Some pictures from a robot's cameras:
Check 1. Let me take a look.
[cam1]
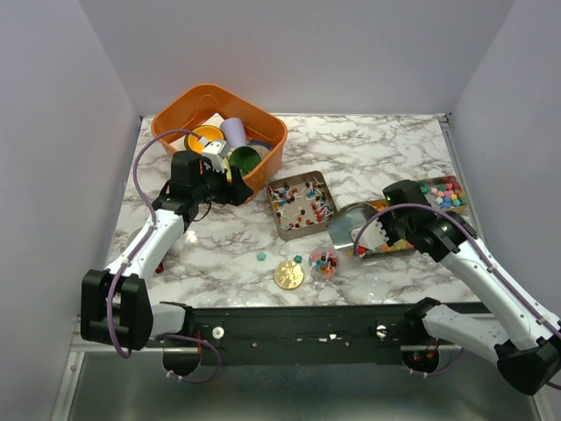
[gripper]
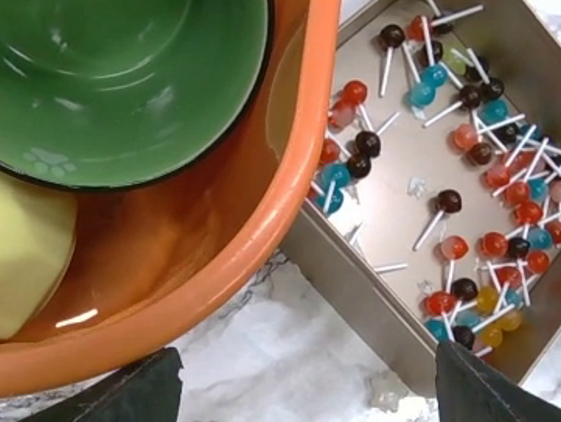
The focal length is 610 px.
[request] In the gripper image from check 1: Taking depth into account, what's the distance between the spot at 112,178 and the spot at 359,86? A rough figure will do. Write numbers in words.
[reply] eighteen centimetres
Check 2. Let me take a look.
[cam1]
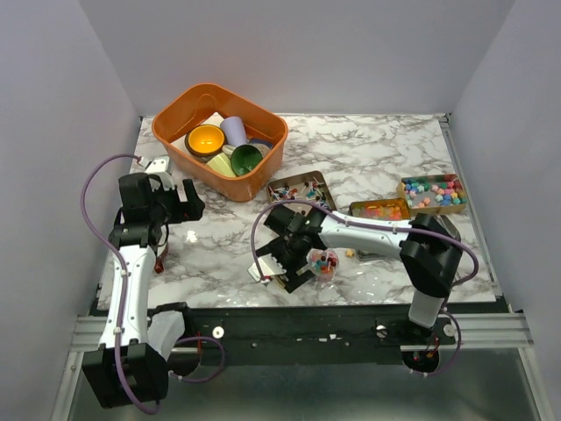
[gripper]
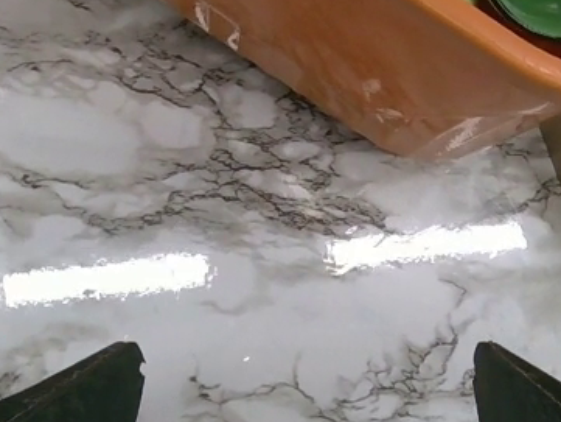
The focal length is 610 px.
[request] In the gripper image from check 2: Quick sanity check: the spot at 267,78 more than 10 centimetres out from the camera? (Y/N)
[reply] Y
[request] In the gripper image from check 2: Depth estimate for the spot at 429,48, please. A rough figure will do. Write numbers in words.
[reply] twenty centimetres
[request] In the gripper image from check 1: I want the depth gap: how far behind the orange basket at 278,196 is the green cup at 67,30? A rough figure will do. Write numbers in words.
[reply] twelve centimetres
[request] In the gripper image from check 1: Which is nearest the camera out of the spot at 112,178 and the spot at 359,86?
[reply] the spot at 112,178
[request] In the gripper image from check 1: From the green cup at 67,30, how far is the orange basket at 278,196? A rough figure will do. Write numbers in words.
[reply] sixteen centimetres
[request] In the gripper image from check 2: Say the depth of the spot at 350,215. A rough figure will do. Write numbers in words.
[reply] thirty-four centimetres
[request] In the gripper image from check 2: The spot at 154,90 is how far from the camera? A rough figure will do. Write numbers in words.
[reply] thirty-three centimetres
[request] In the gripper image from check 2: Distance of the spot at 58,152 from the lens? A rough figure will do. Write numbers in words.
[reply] thirty-two centimetres
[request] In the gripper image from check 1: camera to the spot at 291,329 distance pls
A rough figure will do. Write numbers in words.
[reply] thirty-one centimetres
